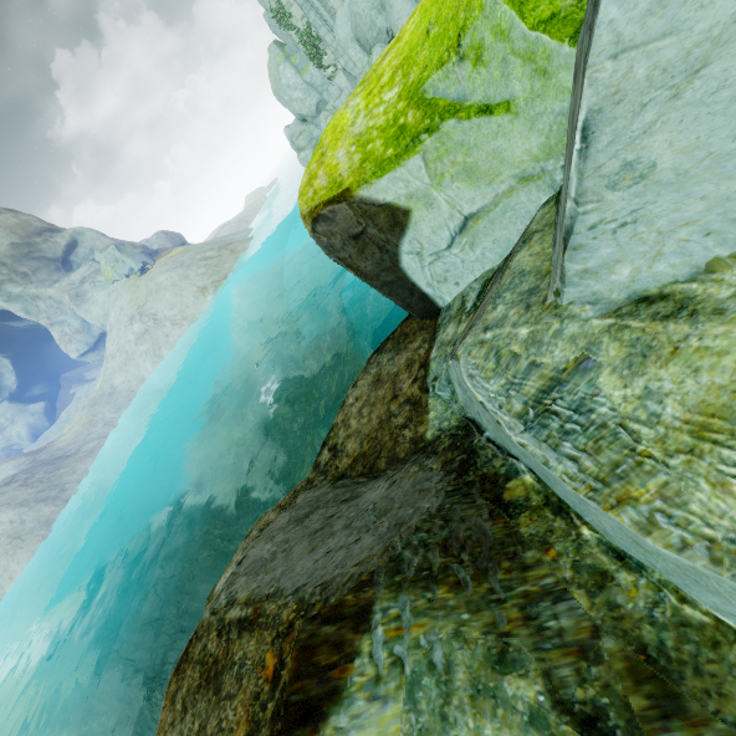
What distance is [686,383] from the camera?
108 cm

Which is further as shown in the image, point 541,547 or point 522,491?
point 522,491

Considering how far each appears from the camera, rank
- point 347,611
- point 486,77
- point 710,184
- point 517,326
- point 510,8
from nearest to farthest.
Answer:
point 710,184 → point 347,611 → point 517,326 → point 510,8 → point 486,77

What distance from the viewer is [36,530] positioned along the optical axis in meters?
26.3

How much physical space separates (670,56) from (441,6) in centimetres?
239

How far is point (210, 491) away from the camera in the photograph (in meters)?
24.9

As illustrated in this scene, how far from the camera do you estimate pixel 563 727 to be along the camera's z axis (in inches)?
37.7

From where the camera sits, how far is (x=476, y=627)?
1.23 metres

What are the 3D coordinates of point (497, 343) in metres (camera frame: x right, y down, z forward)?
(0.61, -0.11, 1.84)

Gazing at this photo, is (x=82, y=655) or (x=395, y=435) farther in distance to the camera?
(x=82, y=655)

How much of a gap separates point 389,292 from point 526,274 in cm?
154

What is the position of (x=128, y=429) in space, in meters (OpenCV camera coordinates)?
(-20.05, 5.15, 34.00)

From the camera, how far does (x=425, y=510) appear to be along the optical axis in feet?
5.79

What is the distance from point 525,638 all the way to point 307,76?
44.8m

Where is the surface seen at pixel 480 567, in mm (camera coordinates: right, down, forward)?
(400, 704, 1398)

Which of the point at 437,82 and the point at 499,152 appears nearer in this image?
the point at 499,152

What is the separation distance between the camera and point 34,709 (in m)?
19.8

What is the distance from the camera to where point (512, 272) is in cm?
217

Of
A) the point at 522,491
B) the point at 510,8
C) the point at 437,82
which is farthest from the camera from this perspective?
the point at 437,82

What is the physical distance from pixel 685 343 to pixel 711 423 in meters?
0.24

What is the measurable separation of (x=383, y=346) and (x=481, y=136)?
2.03 m

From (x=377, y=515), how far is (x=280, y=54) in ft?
151

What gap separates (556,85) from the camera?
2068 mm
